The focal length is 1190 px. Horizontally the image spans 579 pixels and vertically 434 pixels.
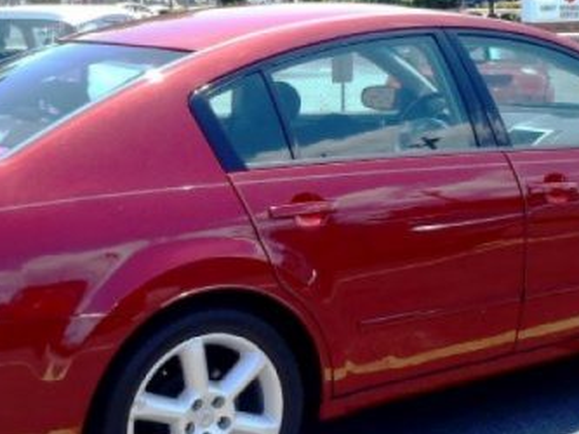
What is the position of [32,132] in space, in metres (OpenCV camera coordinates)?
(-0.78, -0.26, 3.66)

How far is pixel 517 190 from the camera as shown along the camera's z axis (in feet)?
13.7

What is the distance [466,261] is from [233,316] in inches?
35.8

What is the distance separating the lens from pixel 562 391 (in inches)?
193

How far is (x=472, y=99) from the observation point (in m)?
4.28

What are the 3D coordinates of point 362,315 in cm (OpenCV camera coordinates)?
(24, 32, 388)

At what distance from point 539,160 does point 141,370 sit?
1.71m

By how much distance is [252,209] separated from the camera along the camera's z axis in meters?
3.64

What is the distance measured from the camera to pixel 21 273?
3277 millimetres

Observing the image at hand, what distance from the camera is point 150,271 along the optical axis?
3.42m

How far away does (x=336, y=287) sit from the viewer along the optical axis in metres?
3.80

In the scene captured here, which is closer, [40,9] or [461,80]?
[461,80]

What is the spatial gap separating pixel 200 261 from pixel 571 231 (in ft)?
5.04

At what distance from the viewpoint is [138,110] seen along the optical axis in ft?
11.9

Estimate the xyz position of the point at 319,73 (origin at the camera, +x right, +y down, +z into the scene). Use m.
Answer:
(0.10, -0.50, 4.12)

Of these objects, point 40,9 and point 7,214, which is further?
point 40,9

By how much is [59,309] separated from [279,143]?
3.11 ft

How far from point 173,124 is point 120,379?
79 centimetres

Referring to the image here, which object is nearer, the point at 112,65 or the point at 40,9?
the point at 112,65

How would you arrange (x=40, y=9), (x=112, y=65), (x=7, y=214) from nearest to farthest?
(x=7, y=214) < (x=112, y=65) < (x=40, y=9)

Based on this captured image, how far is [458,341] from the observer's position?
163 inches

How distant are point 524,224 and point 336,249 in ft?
2.62

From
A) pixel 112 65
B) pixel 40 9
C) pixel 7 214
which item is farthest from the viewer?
pixel 40 9
